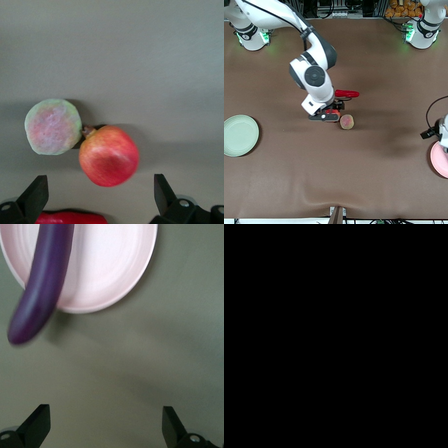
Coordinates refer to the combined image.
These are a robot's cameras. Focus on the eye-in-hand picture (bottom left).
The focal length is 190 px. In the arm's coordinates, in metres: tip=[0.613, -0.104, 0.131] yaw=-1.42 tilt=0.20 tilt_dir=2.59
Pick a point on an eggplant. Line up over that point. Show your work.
Eggplant: at (40, 287)
Going straight down, the gripper lands at: (122, 364)
Gap right in the picture ≈ -0.082 m
Gap up in the picture ≈ 0.112 m
Picture right, in the arm's axes = (cos(yaw), sin(yaw)) = (cos(-1.42), sin(-1.42)) = (0.150, -0.989)
Picture up, in the arm's axes = (-sin(yaw), cos(yaw)) = (0.989, 0.150)
Move = gap right × picture right + gap up × picture up = -0.082 × (0.150, -0.989) + 0.112 × (0.989, 0.150) = (0.098, 0.098) m
Target = tip + move = (0.613, -0.104) + (0.098, 0.098) = (0.711, -0.006) m
Length of the move = √(0.098² + 0.098²) = 0.139 m
Already lined up (within 0.02 m)? 0.139 ≥ 0.02, so no
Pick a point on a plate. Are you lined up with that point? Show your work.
Plate: at (106, 268)
Going straight down, the gripper lands at: (122, 364)
Gap right in the picture ≈ -0.018 m
Gap up in the picture ≈ 0.137 m
Picture right, in the arm's axes = (cos(yaw), sin(yaw)) = (cos(-1.42), sin(-1.42)) = (0.150, -0.989)
Picture up, in the arm's axes = (-sin(yaw), cos(yaw)) = (0.989, 0.150)
Move = gap right × picture right + gap up × picture up = -0.018 × (0.150, -0.989) + 0.137 × (0.989, 0.150) = (0.133, 0.038) m
Target = tip + move = (0.613, -0.104) + (0.133, 0.038) = (0.746, -0.066) m
Length of the move = √(0.133² + 0.038²) = 0.138 m
Lined up (within 0.02 m)? 0.138 ≥ 0.02, so no
